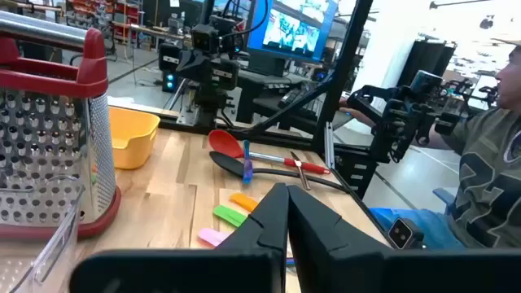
Query: how far ahead along the gripper direction is the red spoon at pixel (225, 145)
Result: Approx. 41.7 cm
Query: Is the gripper going to be short of the black spoon at pixel (232, 165) even after moving 83 cm in the direction it points?
Result: No
Query: Does the red spoon at pixel (225, 145) appear on the left or right relative to the tool tip?
Result: Left
Query: Relative to where the hand is now, is the black spoon at pixel (232, 165) left or right?
Result: Left
